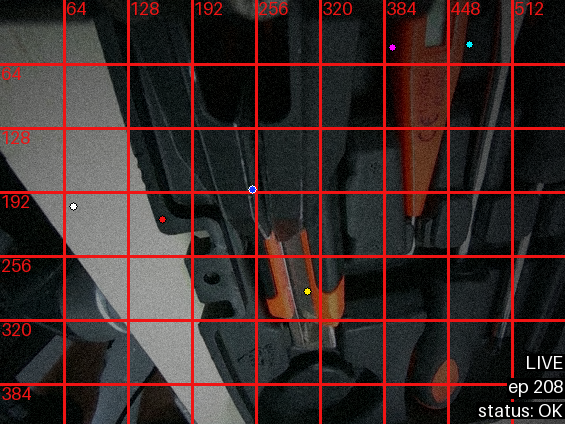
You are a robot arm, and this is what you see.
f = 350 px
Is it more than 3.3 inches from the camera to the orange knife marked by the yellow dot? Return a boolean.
True

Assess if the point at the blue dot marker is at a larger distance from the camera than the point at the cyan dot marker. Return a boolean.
False

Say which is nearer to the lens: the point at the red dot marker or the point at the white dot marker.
point at the red dot marker

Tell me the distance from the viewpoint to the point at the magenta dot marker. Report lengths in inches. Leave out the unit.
3.6

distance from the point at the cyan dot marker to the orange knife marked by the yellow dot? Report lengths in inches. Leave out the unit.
3.6

